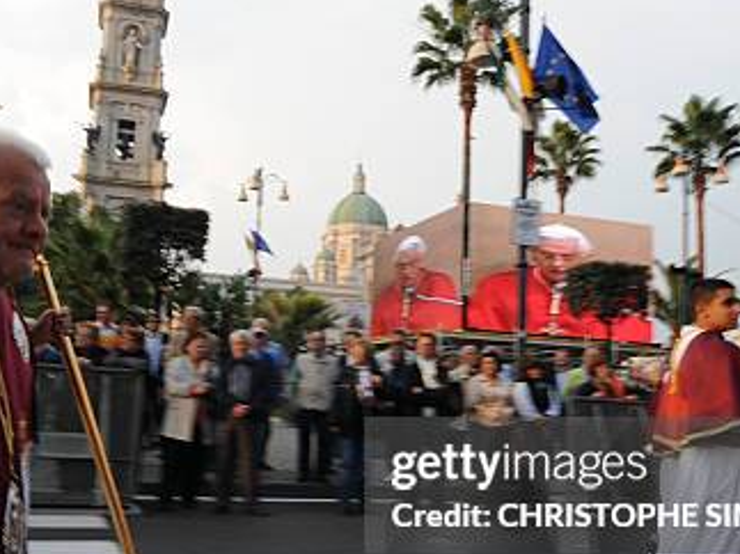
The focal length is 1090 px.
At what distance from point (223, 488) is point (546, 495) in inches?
122

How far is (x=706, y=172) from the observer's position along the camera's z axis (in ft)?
151

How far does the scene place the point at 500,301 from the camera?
4945 cm

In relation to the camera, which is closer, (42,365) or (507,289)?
(42,365)

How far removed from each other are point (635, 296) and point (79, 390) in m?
37.5

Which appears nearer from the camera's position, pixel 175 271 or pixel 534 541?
pixel 534 541

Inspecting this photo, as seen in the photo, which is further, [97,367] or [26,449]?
[97,367]

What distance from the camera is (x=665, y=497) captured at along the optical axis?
5.81 metres

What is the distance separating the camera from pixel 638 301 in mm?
39268

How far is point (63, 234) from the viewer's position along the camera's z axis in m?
36.9

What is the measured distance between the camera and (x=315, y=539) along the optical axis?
8893 millimetres

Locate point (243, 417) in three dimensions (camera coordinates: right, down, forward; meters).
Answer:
(-1.21, 1.35, 10.37)

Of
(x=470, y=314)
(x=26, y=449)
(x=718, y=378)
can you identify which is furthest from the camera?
(x=470, y=314)

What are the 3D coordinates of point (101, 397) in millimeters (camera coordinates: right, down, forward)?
(-2551, 1146, 10180)

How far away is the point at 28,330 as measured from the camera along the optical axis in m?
2.83

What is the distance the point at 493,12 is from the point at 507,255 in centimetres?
1792

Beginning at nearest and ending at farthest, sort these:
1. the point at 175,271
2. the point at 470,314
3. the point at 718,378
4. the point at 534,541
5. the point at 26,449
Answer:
1. the point at 26,449
2. the point at 718,378
3. the point at 534,541
4. the point at 175,271
5. the point at 470,314

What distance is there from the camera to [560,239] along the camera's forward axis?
5044cm

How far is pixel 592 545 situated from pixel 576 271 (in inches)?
1251

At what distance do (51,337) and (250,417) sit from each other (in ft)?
25.3

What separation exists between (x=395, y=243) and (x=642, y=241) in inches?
480

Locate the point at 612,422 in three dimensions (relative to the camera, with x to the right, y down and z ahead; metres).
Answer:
(2.40, 1.46, 11.22)

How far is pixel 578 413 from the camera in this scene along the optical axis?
37.5 ft
